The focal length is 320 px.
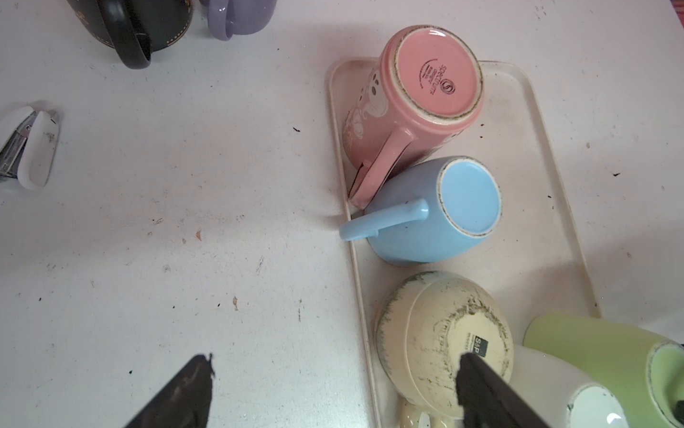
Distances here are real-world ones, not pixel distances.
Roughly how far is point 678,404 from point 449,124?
252mm

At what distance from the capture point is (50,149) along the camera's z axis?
25.7 centimetres

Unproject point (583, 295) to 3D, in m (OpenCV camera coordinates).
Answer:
(0.271, 0.085, 0.372)

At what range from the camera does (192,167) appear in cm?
29.0

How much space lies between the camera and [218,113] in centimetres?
30.6

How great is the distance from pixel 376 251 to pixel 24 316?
0.929ft

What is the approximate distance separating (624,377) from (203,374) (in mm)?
316

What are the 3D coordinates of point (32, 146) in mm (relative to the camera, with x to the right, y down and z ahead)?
(-238, -49, 238)

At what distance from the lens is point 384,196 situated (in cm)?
27.5

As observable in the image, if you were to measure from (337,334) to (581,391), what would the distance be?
180 mm

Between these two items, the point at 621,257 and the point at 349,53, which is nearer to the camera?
the point at 349,53

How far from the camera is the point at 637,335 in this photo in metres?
0.266

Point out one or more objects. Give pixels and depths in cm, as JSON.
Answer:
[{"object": "stapler", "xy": [23, 148], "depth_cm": 23.8}, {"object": "pale green mug", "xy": [609, 357], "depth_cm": 27.2}]

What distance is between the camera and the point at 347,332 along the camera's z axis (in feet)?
0.982

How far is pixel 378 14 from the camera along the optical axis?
0.380 m

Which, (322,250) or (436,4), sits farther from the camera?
(436,4)

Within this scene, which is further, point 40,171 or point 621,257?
point 621,257

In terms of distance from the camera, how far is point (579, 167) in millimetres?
414
